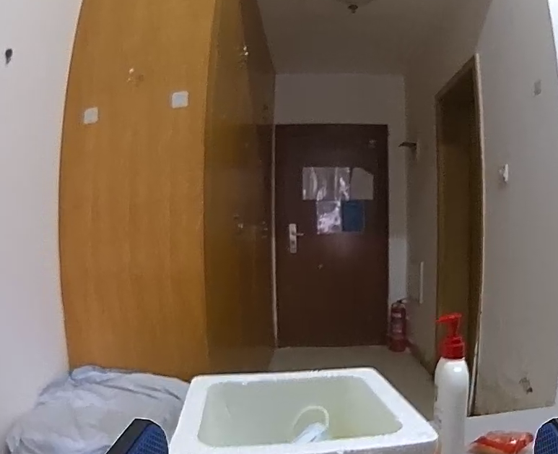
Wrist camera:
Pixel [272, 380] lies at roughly 0.40 m from the camera.
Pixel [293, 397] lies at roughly 0.40 m from the camera.
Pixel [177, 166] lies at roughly 1.53 m from the camera.
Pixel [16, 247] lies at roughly 1.28 m from the camera.
